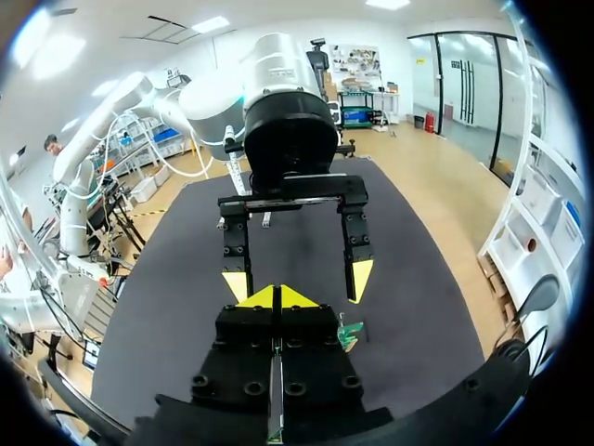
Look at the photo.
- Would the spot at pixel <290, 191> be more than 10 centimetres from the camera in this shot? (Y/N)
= Y.
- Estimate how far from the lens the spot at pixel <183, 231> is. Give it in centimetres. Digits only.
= 45.6
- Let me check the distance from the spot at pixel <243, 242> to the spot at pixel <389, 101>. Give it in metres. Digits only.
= 4.401
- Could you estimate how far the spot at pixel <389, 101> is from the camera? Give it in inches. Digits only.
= 122.9
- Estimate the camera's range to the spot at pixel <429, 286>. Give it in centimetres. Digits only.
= 23.5
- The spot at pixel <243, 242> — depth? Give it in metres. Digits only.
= 0.166
